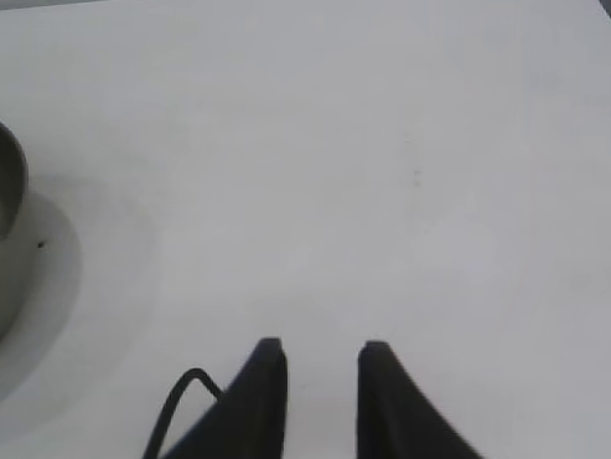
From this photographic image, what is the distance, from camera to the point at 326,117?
21.28 inches

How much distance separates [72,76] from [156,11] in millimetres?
122

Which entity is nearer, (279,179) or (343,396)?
(343,396)

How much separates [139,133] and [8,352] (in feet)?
0.699

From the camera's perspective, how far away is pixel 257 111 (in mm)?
555

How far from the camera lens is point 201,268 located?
450 millimetres

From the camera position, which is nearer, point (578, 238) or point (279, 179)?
point (578, 238)

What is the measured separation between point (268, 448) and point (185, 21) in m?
0.633

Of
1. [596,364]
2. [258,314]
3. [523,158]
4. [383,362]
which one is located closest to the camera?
[383,362]

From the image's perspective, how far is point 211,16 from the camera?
2.170ft

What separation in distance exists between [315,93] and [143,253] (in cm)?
21.1

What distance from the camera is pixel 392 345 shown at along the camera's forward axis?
1.293 ft

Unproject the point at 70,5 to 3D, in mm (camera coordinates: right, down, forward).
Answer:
(-256, -244, 705)

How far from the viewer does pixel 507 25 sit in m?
0.600

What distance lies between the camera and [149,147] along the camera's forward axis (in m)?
0.539

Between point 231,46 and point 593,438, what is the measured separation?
464mm

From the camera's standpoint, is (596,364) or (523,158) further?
(523,158)

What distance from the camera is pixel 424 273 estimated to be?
1.397 ft

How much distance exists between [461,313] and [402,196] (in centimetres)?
10.8

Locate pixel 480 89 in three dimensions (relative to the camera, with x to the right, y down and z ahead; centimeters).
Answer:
(15.1, -12.0, 54.3)

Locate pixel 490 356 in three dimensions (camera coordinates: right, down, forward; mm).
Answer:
(112, 77, 382)

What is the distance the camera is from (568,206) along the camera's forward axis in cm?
45.0

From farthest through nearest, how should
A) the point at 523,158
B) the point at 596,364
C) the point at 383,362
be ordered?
1. the point at 523,158
2. the point at 596,364
3. the point at 383,362
